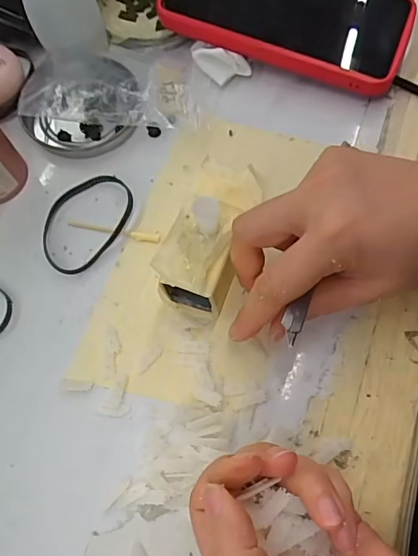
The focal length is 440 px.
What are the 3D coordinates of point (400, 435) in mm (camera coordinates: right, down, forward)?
(104, 85, 215)

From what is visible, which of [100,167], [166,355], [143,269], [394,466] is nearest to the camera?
[394,466]

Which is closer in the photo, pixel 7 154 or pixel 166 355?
pixel 166 355

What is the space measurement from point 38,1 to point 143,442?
0.281 m

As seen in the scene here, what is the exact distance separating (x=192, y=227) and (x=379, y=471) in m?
0.166

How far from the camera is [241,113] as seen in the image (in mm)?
326

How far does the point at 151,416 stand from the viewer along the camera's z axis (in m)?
0.236

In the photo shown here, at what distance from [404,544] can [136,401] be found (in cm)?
16.2

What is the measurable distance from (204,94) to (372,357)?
0.212 meters

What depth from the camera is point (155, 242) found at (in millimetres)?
286

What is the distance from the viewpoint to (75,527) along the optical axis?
21.6 cm

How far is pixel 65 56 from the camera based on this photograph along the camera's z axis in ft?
1.122

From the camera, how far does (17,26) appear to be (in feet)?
1.216

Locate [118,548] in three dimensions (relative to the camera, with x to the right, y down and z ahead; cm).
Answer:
(-4.6, 13.8, 20.9)

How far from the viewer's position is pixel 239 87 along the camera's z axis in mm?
334

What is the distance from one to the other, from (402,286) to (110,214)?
18.6 cm

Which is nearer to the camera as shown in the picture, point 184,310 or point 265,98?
point 184,310

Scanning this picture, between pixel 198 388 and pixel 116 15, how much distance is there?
294mm

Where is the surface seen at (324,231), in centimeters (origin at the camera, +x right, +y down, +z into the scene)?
(5.0, -1.9, 19.0)

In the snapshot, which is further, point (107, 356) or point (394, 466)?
point (107, 356)

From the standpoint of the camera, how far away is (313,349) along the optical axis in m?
0.243

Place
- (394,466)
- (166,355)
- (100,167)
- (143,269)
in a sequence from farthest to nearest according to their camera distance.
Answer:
(100,167), (143,269), (166,355), (394,466)

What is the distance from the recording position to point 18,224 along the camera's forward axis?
12.09 inches
